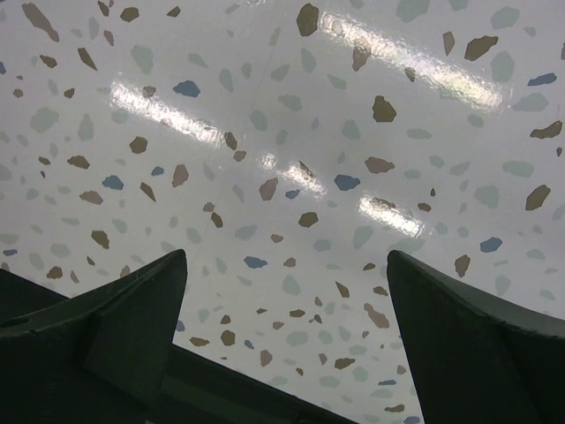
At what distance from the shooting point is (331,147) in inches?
9.96

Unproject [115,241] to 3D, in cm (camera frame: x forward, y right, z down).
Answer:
(30.7, -15.5, 2.1)

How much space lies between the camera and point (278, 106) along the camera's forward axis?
24.7cm

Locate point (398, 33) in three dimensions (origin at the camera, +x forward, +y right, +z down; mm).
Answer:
(221, 70, -118)

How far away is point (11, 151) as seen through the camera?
0.288m

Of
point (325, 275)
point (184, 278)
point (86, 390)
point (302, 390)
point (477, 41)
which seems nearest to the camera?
point (86, 390)

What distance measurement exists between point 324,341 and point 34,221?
28.4 cm

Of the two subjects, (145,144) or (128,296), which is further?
(145,144)

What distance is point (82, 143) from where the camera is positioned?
10.89 inches

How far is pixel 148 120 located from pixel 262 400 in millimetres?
286

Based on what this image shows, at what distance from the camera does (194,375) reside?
350 millimetres

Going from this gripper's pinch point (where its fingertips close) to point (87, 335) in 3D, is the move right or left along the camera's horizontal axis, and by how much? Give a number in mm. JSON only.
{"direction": "left", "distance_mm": 44}

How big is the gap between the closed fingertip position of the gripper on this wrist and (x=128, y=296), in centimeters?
6.9

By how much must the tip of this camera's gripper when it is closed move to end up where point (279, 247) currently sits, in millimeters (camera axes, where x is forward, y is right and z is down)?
(139, -7, 7)

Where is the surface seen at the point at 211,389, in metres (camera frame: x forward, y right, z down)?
(0.353, -0.080, 0.176)

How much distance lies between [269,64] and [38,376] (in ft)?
0.733

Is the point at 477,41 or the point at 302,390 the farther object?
the point at 302,390

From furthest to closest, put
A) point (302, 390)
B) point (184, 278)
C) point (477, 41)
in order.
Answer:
point (302, 390), point (477, 41), point (184, 278)

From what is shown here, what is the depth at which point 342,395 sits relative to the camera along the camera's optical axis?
338 millimetres

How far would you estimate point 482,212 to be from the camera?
0.840ft

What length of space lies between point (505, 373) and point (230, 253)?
24.5 cm

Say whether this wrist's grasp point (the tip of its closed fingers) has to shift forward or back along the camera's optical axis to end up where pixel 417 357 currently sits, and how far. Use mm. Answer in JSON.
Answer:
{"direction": "back", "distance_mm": 33}

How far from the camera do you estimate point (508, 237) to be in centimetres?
26.0

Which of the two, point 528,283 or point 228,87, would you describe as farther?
point 528,283

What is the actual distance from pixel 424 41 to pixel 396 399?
309mm

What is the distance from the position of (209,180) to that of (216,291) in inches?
4.07

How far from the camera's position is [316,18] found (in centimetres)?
22.4
